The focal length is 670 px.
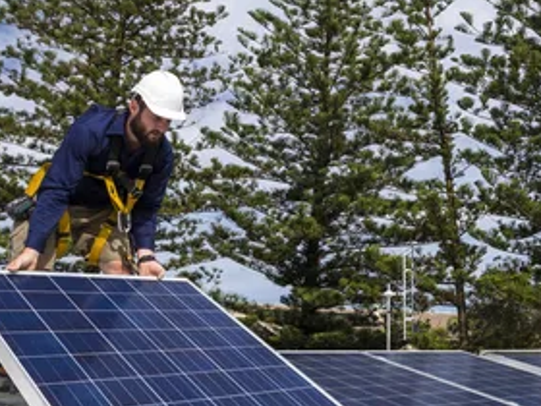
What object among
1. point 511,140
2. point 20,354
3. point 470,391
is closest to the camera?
point 20,354

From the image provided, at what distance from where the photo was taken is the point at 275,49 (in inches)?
866

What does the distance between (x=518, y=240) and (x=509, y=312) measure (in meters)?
3.28

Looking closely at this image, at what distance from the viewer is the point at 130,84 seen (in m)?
20.2

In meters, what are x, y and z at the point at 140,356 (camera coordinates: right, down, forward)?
(-0.66, 0.78, 3.44)

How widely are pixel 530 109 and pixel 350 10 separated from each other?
22.4 feet

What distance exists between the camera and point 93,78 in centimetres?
1986

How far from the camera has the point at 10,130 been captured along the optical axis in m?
19.2

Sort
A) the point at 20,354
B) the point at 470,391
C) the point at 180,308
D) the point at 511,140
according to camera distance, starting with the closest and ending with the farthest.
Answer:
the point at 20,354 → the point at 180,308 → the point at 470,391 → the point at 511,140

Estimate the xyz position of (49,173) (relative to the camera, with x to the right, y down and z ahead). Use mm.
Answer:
(-1385, -188, 4321)

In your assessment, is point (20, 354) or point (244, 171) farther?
point (244, 171)

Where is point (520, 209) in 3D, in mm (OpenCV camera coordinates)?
(7258, 196, 18795)

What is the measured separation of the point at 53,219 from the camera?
4.22m

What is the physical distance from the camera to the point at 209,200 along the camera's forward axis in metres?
20.9

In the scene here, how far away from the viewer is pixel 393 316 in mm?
20820

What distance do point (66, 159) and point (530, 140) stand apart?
57.3ft

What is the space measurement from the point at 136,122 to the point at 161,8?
17889 mm

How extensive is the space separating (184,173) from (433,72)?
28.3 ft

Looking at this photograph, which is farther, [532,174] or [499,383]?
[532,174]

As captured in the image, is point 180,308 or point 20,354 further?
point 180,308

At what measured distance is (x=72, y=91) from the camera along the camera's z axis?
19358 mm

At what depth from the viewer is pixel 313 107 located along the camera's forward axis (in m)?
21.5

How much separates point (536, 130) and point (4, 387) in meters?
18.2
